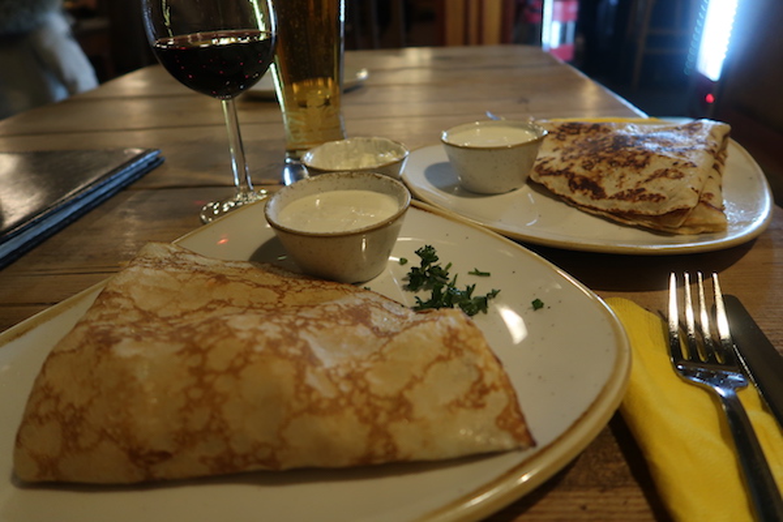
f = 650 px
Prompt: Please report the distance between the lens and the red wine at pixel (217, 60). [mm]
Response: 416

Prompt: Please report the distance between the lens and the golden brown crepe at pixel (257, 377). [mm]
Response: 250

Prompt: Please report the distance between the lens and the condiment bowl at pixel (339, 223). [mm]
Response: 360

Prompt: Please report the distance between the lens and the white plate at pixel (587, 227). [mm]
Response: 402

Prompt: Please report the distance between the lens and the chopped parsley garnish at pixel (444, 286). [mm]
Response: 345

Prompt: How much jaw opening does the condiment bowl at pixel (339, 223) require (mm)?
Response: 73

